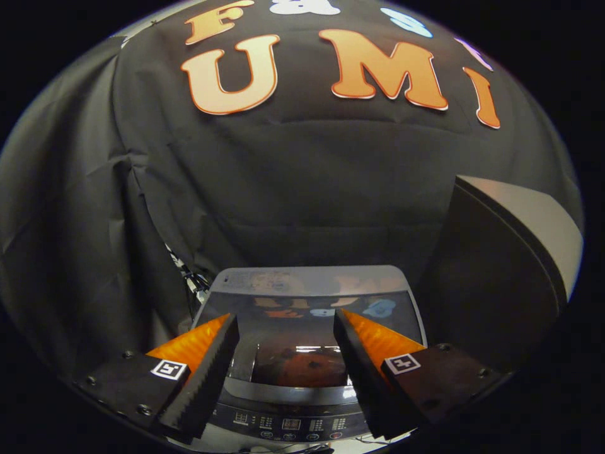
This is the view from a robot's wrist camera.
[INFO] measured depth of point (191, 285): 87.5 cm
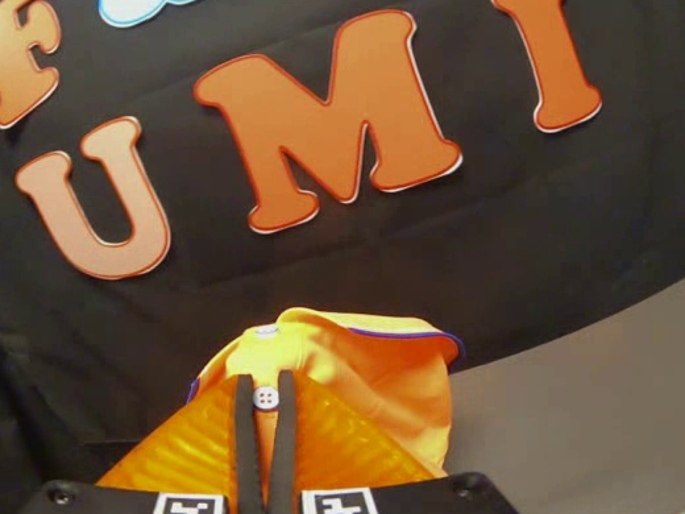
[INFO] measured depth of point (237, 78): 62.0 cm
